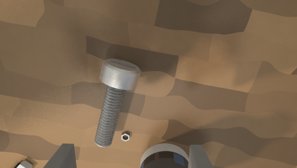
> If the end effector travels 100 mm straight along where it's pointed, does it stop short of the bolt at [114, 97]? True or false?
false
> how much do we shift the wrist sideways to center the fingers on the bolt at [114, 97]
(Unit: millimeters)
left 22 mm
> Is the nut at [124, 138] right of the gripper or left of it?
left
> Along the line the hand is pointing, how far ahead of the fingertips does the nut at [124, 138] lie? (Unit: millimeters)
roughly 92 mm
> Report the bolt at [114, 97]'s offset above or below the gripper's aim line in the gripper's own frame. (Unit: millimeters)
up 20 mm
